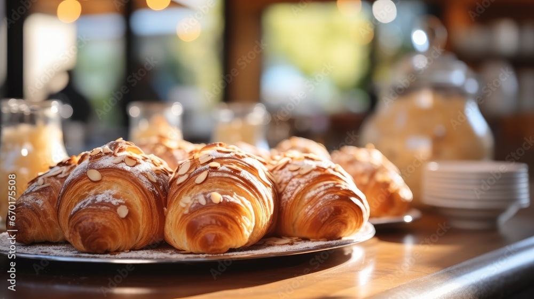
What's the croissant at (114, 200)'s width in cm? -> 9.8
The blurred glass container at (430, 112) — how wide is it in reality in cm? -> 16.0
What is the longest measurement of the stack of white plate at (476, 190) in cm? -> 13.0
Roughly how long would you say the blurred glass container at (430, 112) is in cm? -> 25.6
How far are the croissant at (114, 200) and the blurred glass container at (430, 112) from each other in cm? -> 57.4
